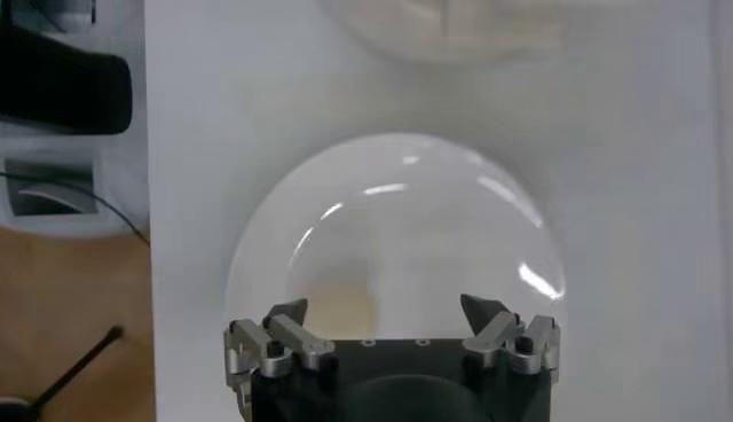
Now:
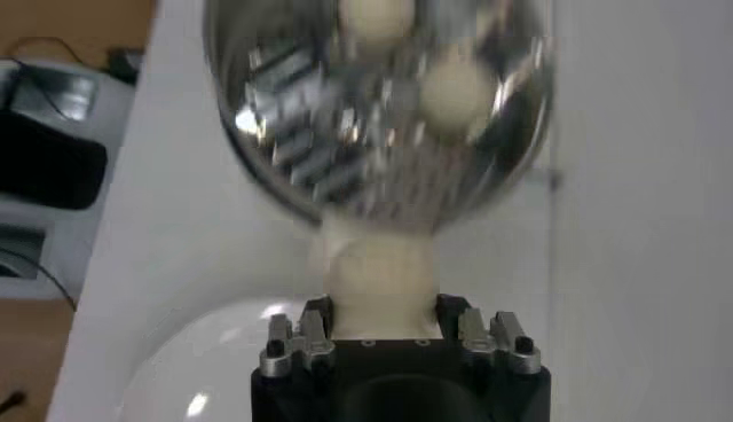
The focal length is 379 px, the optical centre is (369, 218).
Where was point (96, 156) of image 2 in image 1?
[117, 69]
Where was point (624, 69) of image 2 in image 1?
out of view
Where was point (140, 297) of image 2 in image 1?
[217, 163]
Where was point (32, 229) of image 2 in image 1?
[78, 162]
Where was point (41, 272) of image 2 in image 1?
[99, 202]
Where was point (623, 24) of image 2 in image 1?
out of view
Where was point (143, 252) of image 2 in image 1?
[206, 108]
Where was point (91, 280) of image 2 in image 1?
[154, 151]
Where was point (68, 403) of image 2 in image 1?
[171, 291]
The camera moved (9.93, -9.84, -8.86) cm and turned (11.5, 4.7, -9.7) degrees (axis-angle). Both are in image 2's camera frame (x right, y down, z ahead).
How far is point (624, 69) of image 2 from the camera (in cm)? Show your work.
Match in image 1: out of view, so can't triangulate
Depth by eye ~ 49.6 cm
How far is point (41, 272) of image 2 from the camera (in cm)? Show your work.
Match in image 1: (99, 202)
Lens distortion: small
With the camera's turn undone = (99, 202) rotated by (-11.5, -4.7, 9.7) degrees = (50, 228)
Parallax in y = 228 - 272 = -44 px
Pixels from centre = 228 - 218 = 10 px
Depth = (focal length * move down - pixels from centre * move ahead) / parallax = (379 * (-9.84) - 10 * (-8.86)) / (-44) = (-3729.36 - (-88.6)) / (-44) = -3640.76 / (-44) = 82.7 cm
